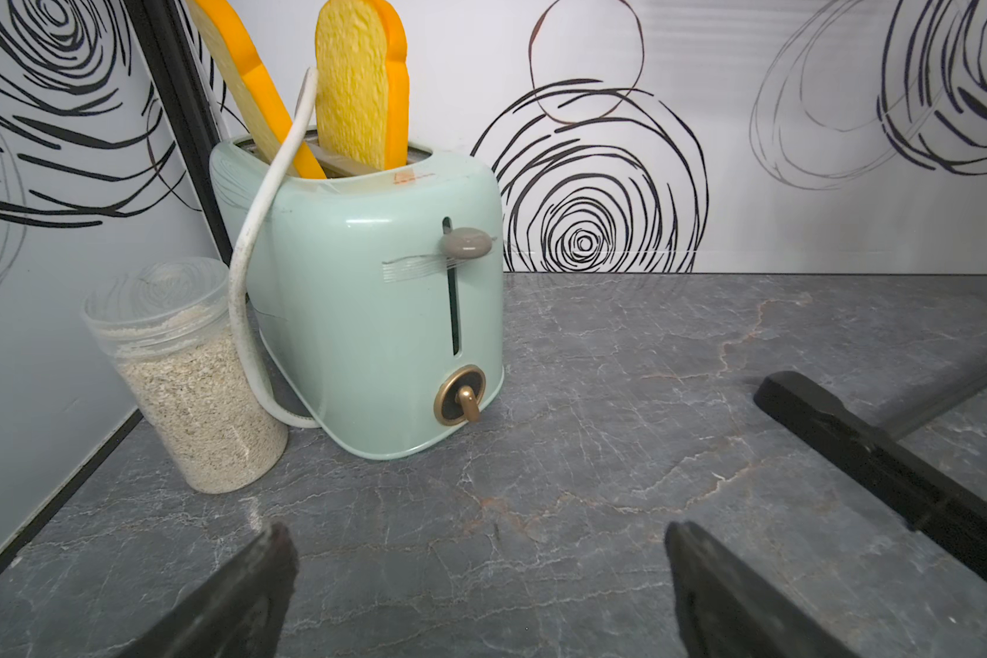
(1) If the mint toaster shifted slightly right in the frame, would the horizontal distance between the mint toaster and the plastic jar shrink?
Solution: No
(2) Sweeping across the image from its right edge, which of the mint toaster or the plastic jar would the gripper draw level with first?
Solution: The mint toaster
